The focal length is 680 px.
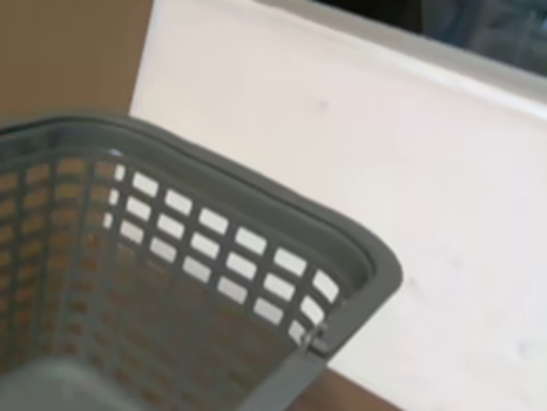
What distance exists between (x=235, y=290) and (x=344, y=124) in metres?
0.272

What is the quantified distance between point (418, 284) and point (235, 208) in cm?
30.1

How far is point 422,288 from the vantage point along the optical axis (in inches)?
30.19

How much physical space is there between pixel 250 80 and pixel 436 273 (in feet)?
0.965

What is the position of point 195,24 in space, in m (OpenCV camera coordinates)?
(-0.095, -0.214, 0.816)

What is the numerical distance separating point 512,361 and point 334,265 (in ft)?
1.091

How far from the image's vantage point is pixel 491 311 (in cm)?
74.3

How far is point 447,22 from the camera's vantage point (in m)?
0.731

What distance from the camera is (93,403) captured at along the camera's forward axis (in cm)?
60.7

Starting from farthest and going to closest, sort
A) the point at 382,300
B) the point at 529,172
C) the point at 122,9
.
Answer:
the point at 122,9
the point at 529,172
the point at 382,300

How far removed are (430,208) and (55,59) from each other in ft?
1.385

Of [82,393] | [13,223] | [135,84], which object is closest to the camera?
[13,223]

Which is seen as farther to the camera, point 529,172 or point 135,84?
point 135,84

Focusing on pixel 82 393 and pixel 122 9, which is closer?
pixel 82 393

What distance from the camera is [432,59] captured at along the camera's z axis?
72.3 centimetres

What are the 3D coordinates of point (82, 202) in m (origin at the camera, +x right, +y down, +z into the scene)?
(-0.167, -0.003, 0.578)

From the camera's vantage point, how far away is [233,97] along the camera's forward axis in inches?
32.06

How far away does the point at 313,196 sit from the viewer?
79.9 centimetres

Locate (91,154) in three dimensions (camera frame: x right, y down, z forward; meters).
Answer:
(-0.156, -0.044, 0.568)

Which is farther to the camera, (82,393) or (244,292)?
(82,393)

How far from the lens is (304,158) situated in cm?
79.3

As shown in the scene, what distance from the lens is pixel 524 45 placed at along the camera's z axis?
706 millimetres

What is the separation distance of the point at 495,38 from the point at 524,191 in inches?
5.90
